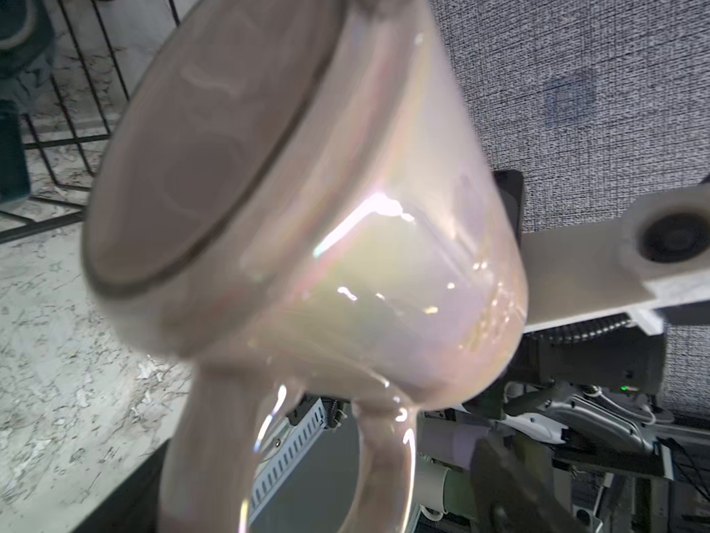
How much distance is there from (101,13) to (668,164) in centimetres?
70.4

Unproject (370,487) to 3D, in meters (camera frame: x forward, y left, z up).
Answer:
(0.097, -0.004, -0.057)

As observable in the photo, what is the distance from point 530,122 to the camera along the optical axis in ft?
1.89

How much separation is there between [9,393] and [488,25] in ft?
2.33

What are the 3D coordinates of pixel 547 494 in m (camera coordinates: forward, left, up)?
(0.077, -0.040, -0.044)

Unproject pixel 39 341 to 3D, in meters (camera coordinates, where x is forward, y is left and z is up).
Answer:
(0.232, 0.233, -0.052)

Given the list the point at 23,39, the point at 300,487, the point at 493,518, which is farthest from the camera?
the point at 300,487

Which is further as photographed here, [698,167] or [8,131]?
[698,167]

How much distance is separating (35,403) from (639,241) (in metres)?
0.36

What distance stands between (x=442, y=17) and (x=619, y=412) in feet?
1.88

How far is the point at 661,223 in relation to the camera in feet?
0.42

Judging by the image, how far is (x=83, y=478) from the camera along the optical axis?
10.10 inches

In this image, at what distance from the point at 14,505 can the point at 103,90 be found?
0.30 meters

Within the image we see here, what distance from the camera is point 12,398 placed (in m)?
0.22

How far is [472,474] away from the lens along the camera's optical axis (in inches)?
3.85

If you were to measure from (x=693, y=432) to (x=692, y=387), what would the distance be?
2.80 inches

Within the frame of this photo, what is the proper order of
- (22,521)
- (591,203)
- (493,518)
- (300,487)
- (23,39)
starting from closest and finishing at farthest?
(493,518) → (23,39) → (22,521) → (300,487) → (591,203)

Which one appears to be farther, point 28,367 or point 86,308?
point 86,308

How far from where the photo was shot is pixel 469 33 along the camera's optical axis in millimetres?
568

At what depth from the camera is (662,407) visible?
629mm

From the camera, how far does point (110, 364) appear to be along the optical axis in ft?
0.90

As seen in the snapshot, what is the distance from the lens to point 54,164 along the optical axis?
0.24m
